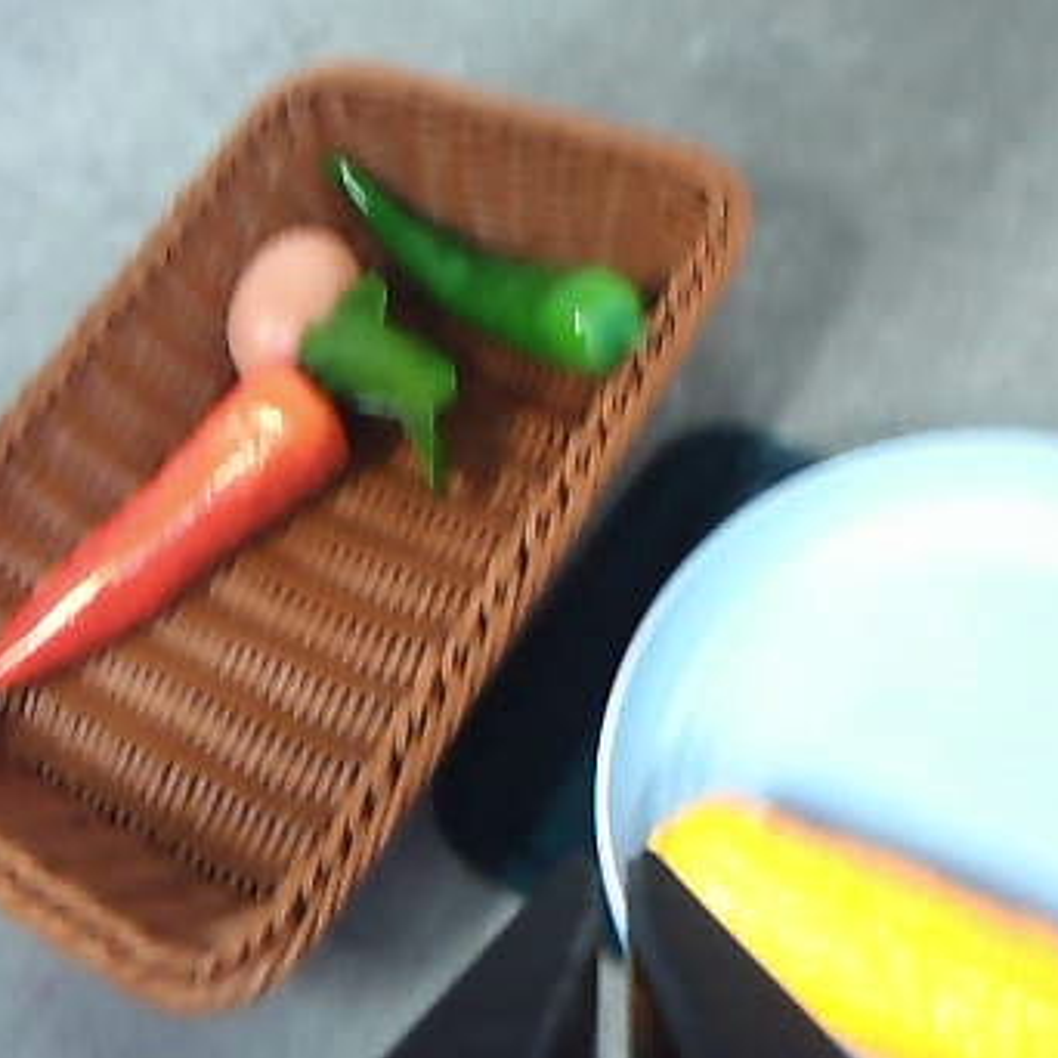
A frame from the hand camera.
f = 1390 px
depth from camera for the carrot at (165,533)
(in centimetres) about 43.6 cm
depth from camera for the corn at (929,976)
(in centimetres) about 32.3 cm
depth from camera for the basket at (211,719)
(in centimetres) about 43.5 cm
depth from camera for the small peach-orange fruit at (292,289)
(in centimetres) about 45.9 cm
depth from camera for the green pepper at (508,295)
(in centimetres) about 44.3 cm
